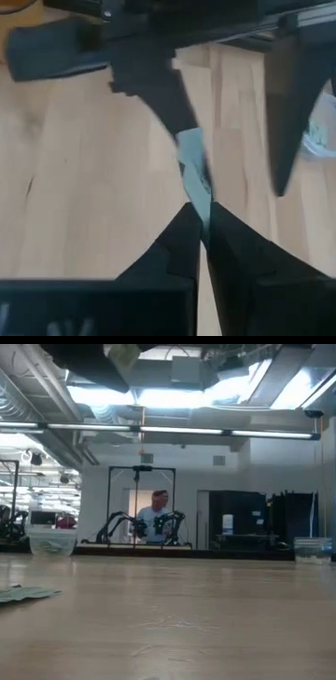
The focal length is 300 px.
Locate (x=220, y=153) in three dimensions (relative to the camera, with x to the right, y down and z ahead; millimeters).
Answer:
(78, -22, 446)

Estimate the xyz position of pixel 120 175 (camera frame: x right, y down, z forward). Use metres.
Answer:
(-0.062, 0.009, 0.395)

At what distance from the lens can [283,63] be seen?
5.02 inches

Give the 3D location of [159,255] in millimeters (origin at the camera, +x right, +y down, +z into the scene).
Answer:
(-2, 19, 66)

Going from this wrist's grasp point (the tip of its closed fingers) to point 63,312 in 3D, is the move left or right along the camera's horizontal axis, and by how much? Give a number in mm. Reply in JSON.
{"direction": "left", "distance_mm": 22}

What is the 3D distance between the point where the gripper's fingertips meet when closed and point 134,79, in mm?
58

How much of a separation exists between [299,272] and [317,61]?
87 mm

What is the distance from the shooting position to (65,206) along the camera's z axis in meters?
0.363

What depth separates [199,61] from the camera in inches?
19.48

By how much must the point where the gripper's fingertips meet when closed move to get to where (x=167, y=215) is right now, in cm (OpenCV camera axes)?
(-1.1, 4.4, 28.4)

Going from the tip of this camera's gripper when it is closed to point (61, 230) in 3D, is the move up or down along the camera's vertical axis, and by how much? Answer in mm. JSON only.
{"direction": "down", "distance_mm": 55}

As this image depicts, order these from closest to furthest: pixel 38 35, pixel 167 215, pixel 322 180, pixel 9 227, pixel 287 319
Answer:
pixel 287 319, pixel 38 35, pixel 9 227, pixel 167 215, pixel 322 180

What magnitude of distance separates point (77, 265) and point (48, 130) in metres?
0.176

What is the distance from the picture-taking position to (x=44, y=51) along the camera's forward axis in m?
0.108

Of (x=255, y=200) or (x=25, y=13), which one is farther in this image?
(x=255, y=200)

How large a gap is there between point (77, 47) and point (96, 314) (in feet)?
0.330

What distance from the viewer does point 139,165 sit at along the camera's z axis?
406 millimetres

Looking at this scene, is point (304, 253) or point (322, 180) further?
point (322, 180)

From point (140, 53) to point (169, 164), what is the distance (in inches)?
12.07

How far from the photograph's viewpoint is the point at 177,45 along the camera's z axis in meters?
0.121

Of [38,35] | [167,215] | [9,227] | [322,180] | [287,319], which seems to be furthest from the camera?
[322,180]

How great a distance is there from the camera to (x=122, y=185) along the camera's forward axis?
0.390 meters

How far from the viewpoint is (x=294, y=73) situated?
117 mm

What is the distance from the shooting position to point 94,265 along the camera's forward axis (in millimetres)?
349

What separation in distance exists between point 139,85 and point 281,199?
0.381m

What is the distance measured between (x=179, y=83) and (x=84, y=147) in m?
0.296

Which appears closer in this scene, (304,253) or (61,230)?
(61,230)
